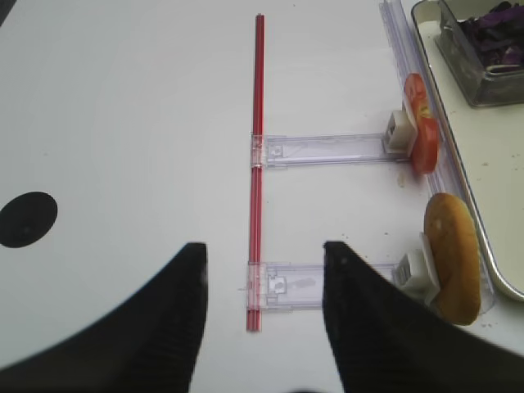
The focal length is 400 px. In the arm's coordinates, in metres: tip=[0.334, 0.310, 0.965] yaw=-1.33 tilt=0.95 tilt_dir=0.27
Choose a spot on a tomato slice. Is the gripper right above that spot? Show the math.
Tomato slice: pixel (424, 155)
Where the gripper would land: (274, 371)
Error right in the image ≈ 0.131 m
Error up in the image ≈ 0.158 m
Image right, in the arm's axes = (cos(yaw), sin(yaw)) = (cos(-1.33), sin(-1.33)) = (0.238, -0.971)
Image up, in the arm's axes = (-sin(yaw), cos(yaw)) = (0.971, 0.238)
Move = error right × image right + error up × image up = 0.131 × (0.238, -0.971) + 0.158 × (0.971, 0.238) = (0.185, -0.090) m
Goal = tip + move = (0.334, 0.310) + (0.185, -0.090) = (0.519, 0.220) m
Distance to move = √(0.185² + (-0.090)²) = 0.206 m
Lined up (within 0.02 m)? 0.206 ≥ 0.02, so no
